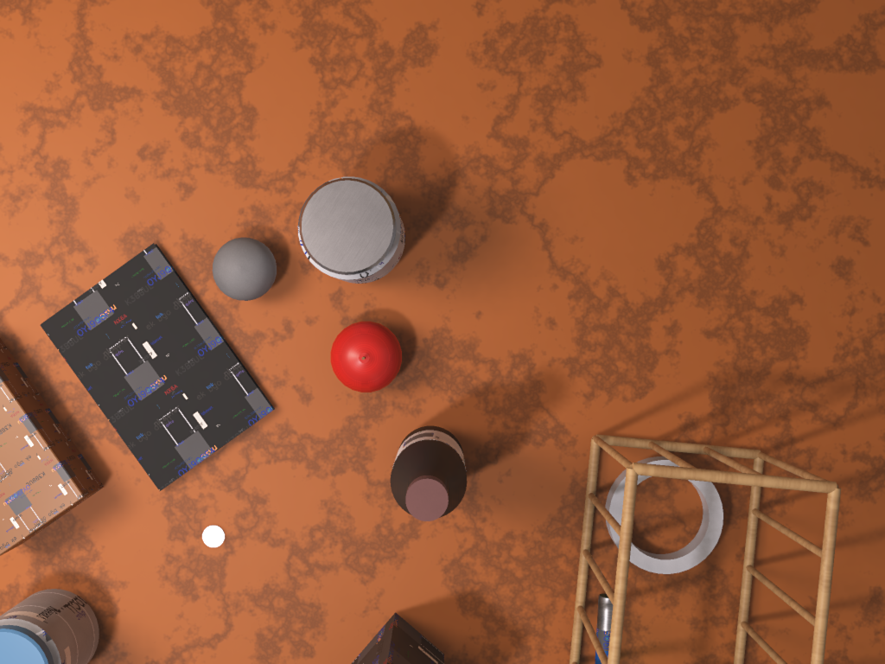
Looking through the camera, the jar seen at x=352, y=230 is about 89.6 cm away.
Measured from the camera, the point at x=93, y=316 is 102.1 cm away.
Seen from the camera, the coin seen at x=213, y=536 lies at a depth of 103.2 cm.
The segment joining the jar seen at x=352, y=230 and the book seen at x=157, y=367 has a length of 24.8 cm.
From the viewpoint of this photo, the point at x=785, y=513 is 103.3 cm away.
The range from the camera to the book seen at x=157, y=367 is 102.2 cm.
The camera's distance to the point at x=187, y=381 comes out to 102.2 cm.
